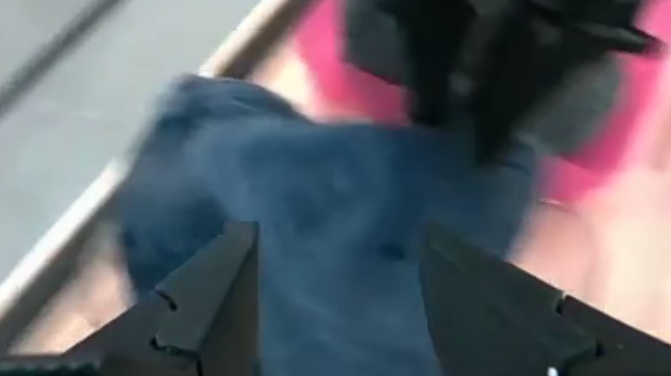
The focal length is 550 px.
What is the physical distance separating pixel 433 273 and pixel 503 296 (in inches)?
0.88

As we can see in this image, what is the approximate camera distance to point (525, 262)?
406 mm

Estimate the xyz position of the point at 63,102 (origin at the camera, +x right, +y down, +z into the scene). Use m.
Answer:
(-0.781, -0.244, 1.517)

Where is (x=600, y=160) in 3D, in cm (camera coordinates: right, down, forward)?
(18.5, -2.0, 40.0)

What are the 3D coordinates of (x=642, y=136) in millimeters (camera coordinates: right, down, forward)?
(241, -41, 448)

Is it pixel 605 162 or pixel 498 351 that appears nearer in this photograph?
pixel 498 351

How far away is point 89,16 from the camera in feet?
5.533

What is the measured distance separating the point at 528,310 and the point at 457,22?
95 millimetres

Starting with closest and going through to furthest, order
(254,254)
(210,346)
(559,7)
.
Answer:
(210,346) < (254,254) < (559,7)

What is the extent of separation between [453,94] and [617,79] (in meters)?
0.299

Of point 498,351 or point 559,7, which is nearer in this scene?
point 498,351

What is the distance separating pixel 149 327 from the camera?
0.064m

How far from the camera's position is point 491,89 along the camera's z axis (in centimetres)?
17.1

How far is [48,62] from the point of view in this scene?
1.606 m

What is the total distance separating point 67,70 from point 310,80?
53.84 inches

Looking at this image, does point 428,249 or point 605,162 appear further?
point 605,162

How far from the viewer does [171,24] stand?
1.662 meters

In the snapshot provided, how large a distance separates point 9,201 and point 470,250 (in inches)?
60.78

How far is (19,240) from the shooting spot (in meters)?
1.315

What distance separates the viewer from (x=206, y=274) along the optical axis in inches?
3.14

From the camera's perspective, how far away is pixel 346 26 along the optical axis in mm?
374

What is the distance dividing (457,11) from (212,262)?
0.098 m

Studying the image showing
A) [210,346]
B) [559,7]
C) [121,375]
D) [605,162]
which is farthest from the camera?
[605,162]
